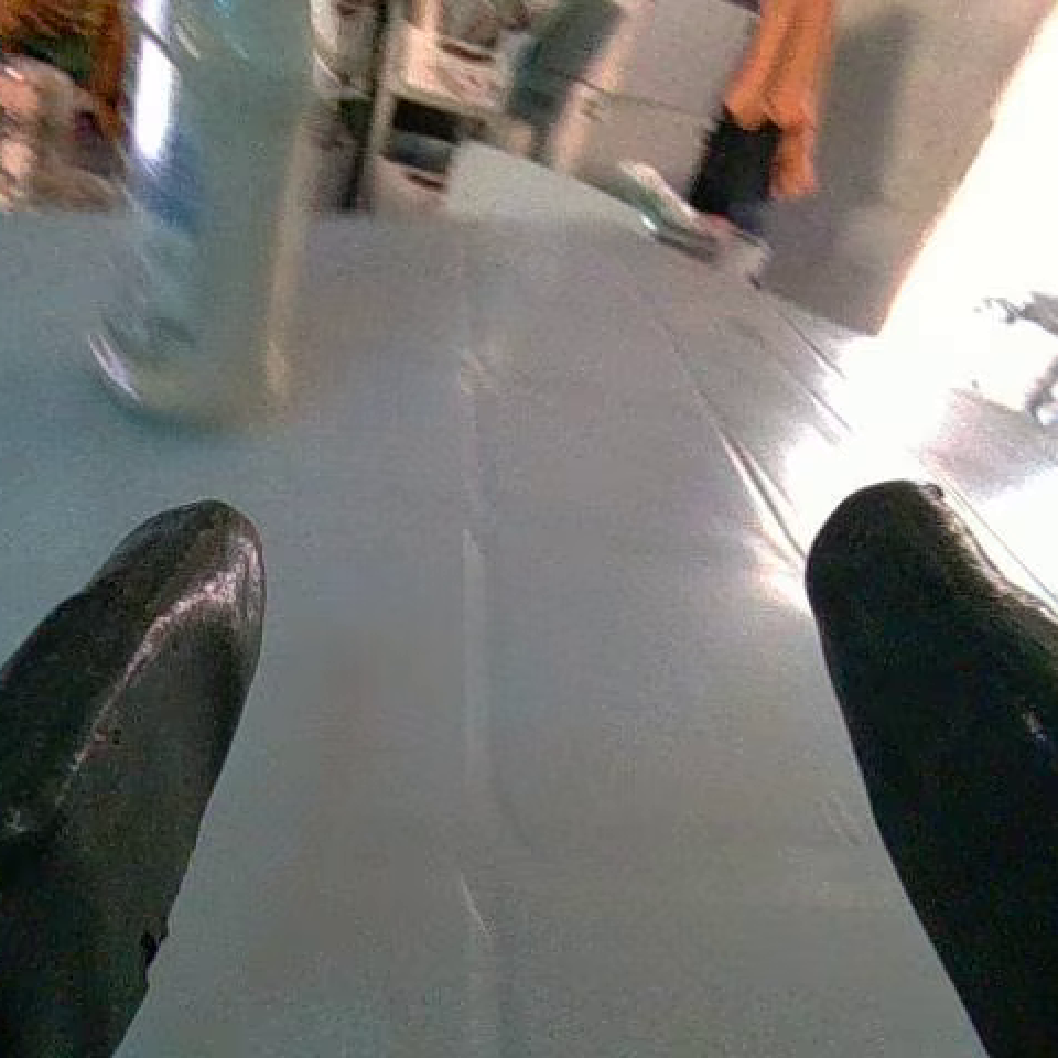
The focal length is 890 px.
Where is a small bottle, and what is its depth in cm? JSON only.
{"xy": [188, 342], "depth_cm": 22.6}
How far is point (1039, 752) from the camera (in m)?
0.07
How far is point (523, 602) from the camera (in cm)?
22.3
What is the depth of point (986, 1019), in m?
0.07
